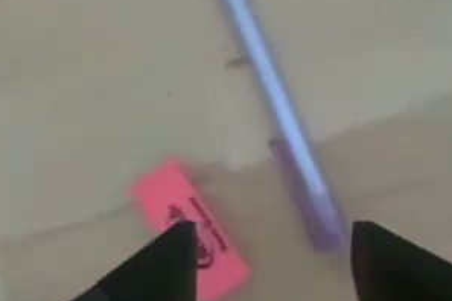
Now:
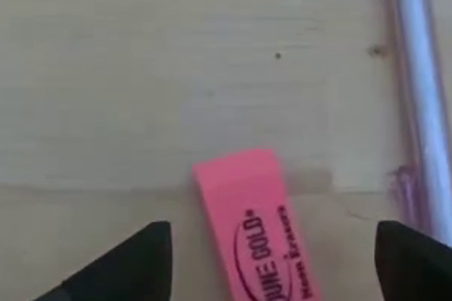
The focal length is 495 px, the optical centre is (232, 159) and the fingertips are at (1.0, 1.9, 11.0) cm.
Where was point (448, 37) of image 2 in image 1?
[280, 29]
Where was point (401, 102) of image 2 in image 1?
[259, 94]
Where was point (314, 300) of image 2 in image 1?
[229, 251]
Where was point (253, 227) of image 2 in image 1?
[176, 216]
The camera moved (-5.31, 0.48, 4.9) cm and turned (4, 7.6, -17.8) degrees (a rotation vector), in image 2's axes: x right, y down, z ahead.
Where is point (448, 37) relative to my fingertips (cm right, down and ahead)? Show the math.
In image 1: (280, 29)
Lens distortion: small
Without the rotation = (280, 29) rotated by (-4, -7.6, 17.8) degrees = (246, 76)
Disparity in x = 246 - 448 = -202 px
Pixels from centre = 246 - 232 = 14 px
Depth = (focal length · move right - pixels from centre · move ahead) / disparity = (495 · (-5.31) - 14 · 4.9) / (-202) = (-2628.45 - 68.6) / (-202) = -2697.05 / (-202) = 13.4 cm
Right of the camera = (x - centre x) · depth / focal length = (448 - 232) · 13.4 / 495 = 5.8 cm
Down from the camera = (y - centre y) · depth / focal length = (37 - 159) · 13.4 / 495 = -3.3 cm
Offset = (right, down, depth) - fingertips = (5.8, -3.3, 13.4) - (1.0, 1.9, 11.0) = (4.8, -5.2, 2.4) cm
If I closed now, would that point be between the fingertips? no
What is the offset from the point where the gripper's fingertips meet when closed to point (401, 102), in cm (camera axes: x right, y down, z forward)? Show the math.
In image 1: (259, 94)
Lens distortion: small
Without the rotation = (259, 94) rotated by (-4, -7.6, 17.8) degrees = (207, 130)
Disparity in x = 207 - 401 = -194 px
Pixels from centre = 207 - 232 = -25 px
Depth = (focal length · move right - pixels from centre · move ahead) / disparity = (495 · (-5.31) - (-25) · 4.9) / (-194) = (-2628.45 - (-122.5)) / (-194) = -2505.95 / (-194) = 12.9 cm
Right of the camera = (x - centre x) · depth / focal length = (401 - 232) · 12.9 / 495 = 4.4 cm
Down from the camera = (y - centre y) · depth / focal length = (102 - 159) · 12.9 / 495 = -1.5 cm
Offset = (right, down, depth) - fingertips = (4.4, -1.5, 12.9) - (1.0, 1.9, 11.0) = (3.4, -3.4, 1.9) cm
If I closed now, would that point be between the fingertips? no
